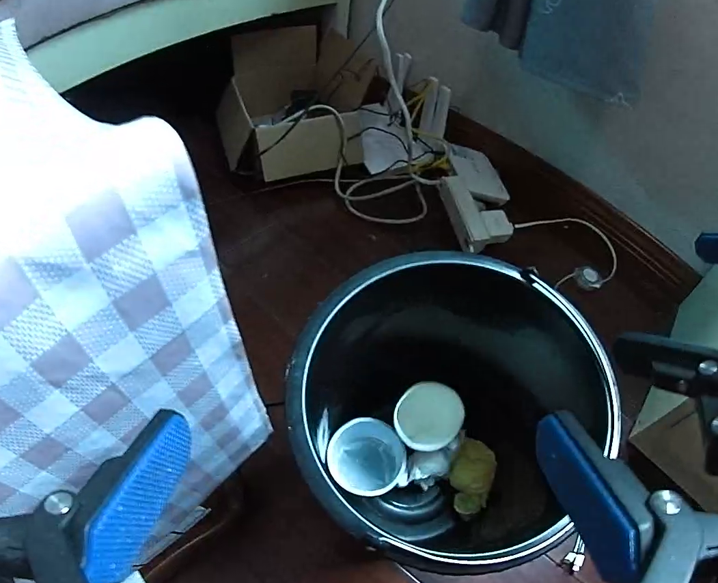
Find the distance between pixel <92, 196> and the camera.
8.1 cm.
Taking 5 cm as the threshold, is pixel <11, 289> beyond it from the camera? (yes/no)
Yes.
Can you tell how much farther the camera is from pixel <296, 128> than from pixel <240, 375>?
49.9 cm.
Pixel <531, 334>: less than 60 cm from camera? (yes/no)
Yes.
Let me know the depth of pixel <24, 396>.
8.6 cm.
depth of pixel <712, 276>
54.5 cm.
What is the distance between pixel <240, 375> and pixel <531, 334>, measured point to point?
26.5 cm.
